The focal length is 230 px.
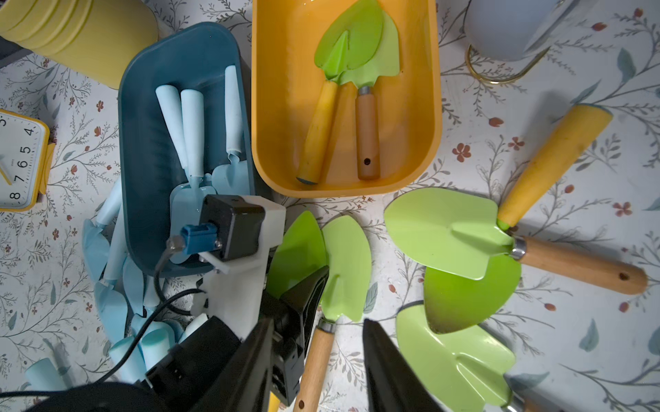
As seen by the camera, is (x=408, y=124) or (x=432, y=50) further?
(x=408, y=124)

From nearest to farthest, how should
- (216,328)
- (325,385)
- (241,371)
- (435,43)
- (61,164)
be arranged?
(241,371), (216,328), (435,43), (325,385), (61,164)

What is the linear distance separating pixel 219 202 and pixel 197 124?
19.7 cm

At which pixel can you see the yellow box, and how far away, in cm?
[435,135], 17.7 cm

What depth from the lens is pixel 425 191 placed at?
0.776ft

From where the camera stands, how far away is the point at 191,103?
288 millimetres

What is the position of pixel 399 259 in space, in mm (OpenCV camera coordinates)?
(82, 56, 240)

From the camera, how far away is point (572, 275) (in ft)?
0.620

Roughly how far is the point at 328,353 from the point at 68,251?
437 mm

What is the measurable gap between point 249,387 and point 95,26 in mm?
343

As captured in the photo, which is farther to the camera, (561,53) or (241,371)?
(561,53)

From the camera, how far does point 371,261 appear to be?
9.55 inches

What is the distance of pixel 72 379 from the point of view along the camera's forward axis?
34.4 cm

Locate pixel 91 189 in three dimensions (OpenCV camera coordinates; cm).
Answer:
(-36.2, -1.8, 36.6)

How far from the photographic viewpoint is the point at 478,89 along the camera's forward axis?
0.234 m

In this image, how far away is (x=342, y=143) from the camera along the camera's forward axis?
0.264 meters

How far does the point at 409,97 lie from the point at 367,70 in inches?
2.04

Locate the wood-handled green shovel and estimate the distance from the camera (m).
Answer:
(348, 263), 0.247 m

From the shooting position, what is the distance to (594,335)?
7.71 inches
